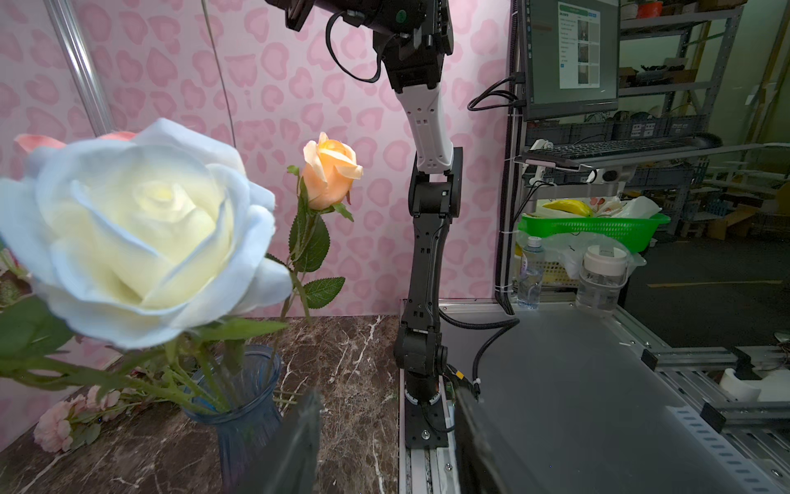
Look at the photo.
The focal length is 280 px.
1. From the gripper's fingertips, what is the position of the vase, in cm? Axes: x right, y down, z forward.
(-15.1, 13.5, 20.8)
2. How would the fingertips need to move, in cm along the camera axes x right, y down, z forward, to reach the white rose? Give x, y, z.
(-8.1, -5.6, -0.5)
